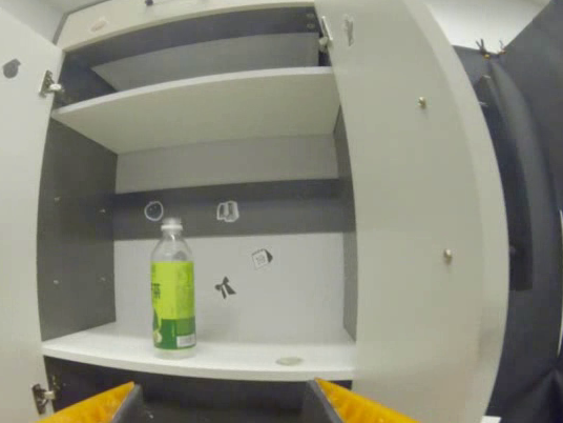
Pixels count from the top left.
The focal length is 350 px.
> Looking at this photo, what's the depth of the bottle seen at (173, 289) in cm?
41.6 centimetres
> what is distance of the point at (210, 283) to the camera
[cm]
63.4 centimetres
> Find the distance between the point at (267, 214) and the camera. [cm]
64.3 centimetres
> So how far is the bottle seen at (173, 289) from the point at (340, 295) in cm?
31.8 centimetres
